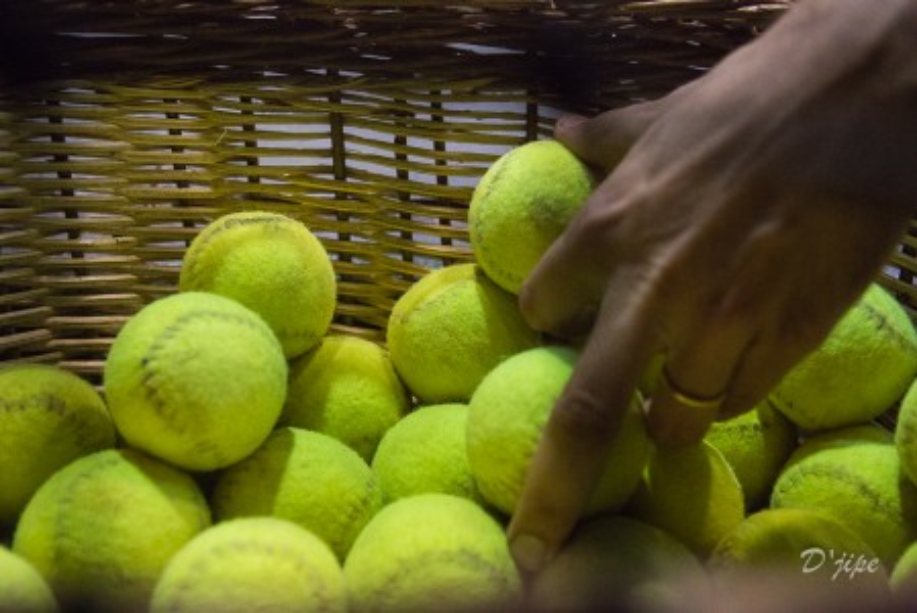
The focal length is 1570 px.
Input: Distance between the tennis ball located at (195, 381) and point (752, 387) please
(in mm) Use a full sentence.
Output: The distance of the tennis ball located at (195, 381) from point (752, 387) is about 197mm.
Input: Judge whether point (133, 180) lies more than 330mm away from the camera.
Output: Yes.
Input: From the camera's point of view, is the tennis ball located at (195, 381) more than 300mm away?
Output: Yes.
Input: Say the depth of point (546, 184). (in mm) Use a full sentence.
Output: The range from the camera to point (546, 184) is 637mm.
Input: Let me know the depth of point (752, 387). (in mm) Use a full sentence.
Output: The distance between the lens and point (752, 387) is 544mm.
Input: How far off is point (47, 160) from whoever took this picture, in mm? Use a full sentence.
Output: The depth at point (47, 160) is 726mm.
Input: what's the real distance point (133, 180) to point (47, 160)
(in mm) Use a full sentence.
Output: A string stretched from point (133, 180) to point (47, 160) would measure 40mm.
